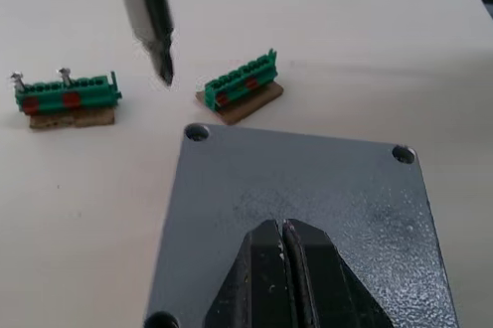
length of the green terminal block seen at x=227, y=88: 43 millimeters
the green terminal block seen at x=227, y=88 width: 14 millimeters
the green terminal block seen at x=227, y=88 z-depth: 205 millimeters
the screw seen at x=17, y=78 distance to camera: 186 millimeters
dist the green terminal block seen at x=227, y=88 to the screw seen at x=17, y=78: 102 millimeters
